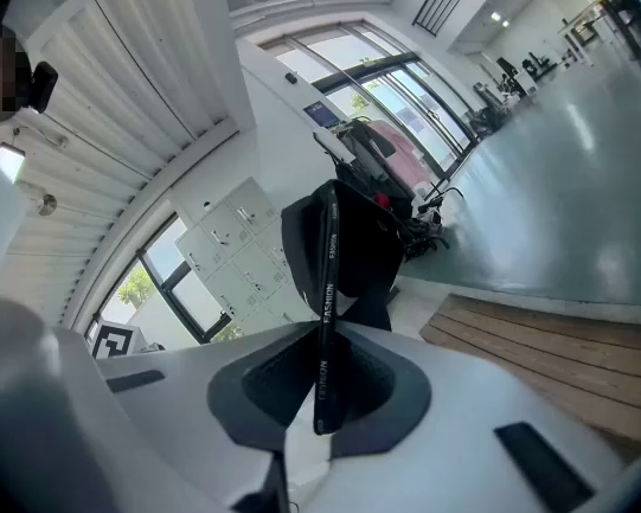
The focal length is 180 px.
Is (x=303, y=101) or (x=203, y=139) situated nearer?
(x=203, y=139)

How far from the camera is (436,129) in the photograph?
2.507 meters

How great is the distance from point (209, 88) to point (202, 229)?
57.18 inches

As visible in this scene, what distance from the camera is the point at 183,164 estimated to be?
1680 millimetres

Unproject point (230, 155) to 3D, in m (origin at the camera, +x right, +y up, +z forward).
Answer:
(-1.096, 1.186, 1.832)

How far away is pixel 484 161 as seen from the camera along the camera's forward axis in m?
1.901

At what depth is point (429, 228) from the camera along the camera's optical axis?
1.456m

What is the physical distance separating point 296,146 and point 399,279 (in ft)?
6.234

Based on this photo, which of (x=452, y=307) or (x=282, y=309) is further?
(x=282, y=309)

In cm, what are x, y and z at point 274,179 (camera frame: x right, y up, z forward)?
(-53.3, 87.0, 189.8)

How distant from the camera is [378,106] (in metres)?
2.357

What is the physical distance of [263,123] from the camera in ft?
6.112

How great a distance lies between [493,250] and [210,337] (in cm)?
309.3

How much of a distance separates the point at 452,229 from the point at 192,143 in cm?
302.3

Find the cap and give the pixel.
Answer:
[358,236]

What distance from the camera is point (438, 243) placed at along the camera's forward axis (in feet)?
4.844

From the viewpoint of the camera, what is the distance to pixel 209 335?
7.035ft

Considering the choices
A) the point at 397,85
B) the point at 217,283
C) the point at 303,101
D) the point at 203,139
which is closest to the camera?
the point at 217,283
